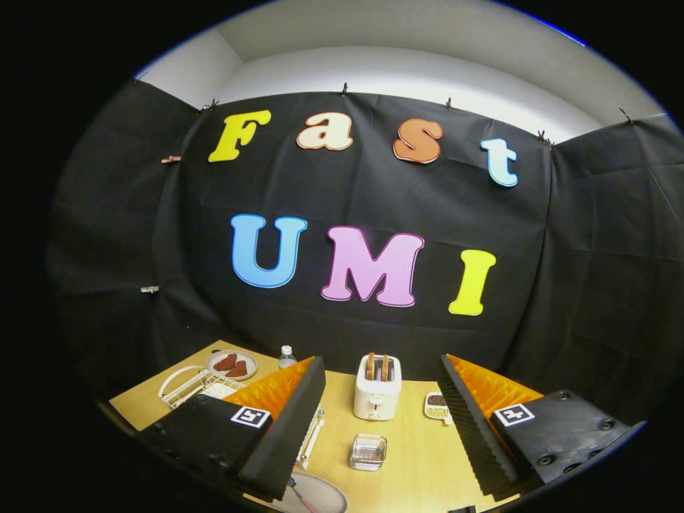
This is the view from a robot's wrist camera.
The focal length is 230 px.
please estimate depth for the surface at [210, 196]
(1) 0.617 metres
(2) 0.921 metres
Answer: (2)
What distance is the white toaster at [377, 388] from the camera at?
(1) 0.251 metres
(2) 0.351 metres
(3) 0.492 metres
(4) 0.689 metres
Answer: (3)
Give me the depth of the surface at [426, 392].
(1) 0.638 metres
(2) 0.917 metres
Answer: (1)
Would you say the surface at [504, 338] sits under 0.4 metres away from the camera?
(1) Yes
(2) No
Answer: (2)
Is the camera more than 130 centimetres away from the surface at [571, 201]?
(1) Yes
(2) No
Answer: (2)
